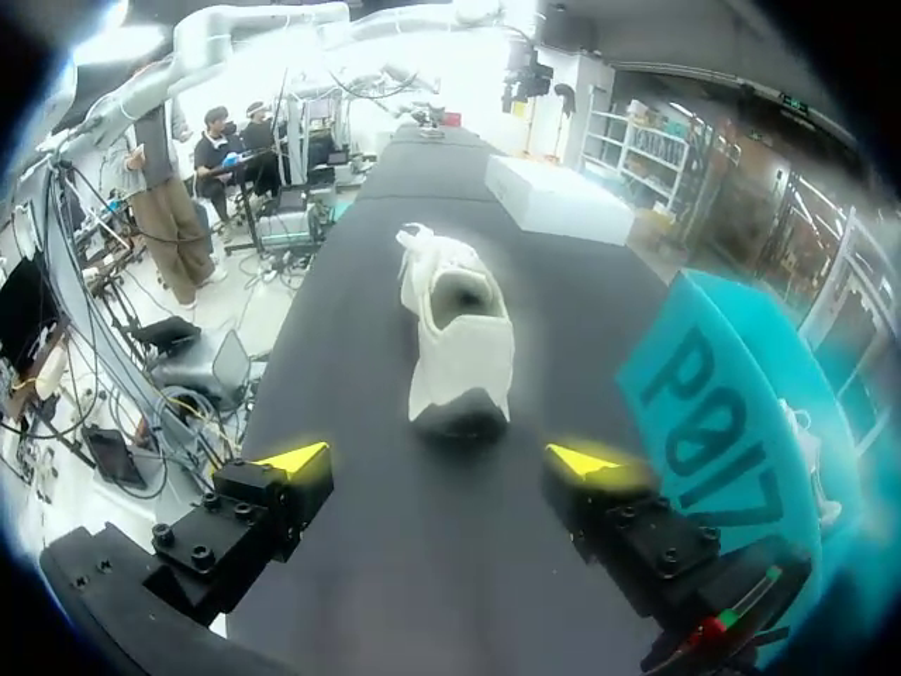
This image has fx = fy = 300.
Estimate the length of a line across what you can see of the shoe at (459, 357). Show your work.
Actual size ≈ 19.0 cm
Edges: (451, 238), (465, 435)
Size in the image = √((465 - 451)² + (435 - 238)²) = 197 px
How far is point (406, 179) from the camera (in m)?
0.82
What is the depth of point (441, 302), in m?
0.25
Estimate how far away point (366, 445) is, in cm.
24.2
